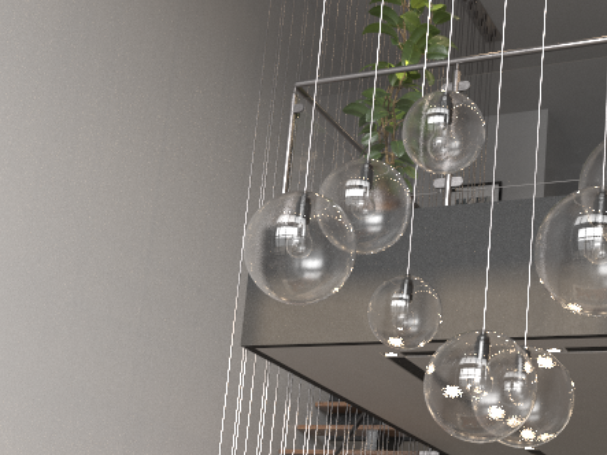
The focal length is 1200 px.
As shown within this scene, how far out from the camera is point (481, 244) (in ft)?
16.7

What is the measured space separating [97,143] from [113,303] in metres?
0.87

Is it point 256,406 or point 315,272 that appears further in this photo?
point 256,406

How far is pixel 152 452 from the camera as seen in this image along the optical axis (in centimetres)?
682

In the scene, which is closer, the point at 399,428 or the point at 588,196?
the point at 588,196

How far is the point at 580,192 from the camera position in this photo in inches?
86.0

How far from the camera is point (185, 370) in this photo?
7.20 metres

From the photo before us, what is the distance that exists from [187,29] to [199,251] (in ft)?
4.41

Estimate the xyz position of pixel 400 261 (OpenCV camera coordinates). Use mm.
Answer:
(423, 150, 5247)

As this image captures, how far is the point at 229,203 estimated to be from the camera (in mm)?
7832

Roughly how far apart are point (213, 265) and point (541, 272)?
549cm

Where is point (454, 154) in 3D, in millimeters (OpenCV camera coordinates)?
(296, -140, 2402)

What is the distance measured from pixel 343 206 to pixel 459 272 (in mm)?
2460

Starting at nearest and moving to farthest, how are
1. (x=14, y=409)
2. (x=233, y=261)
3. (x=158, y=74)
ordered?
(x=14, y=409), (x=158, y=74), (x=233, y=261)

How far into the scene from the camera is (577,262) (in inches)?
83.3

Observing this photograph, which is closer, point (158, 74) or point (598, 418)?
point (598, 418)

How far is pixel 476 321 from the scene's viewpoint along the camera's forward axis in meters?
4.99

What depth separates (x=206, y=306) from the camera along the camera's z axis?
24.5 feet

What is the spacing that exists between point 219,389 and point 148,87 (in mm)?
1912

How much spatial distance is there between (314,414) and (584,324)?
13.7 feet

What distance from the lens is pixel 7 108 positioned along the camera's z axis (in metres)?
5.98

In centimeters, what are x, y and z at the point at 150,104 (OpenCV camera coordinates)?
(-89, -70, 711)

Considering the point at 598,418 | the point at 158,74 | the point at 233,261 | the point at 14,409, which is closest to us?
the point at 14,409
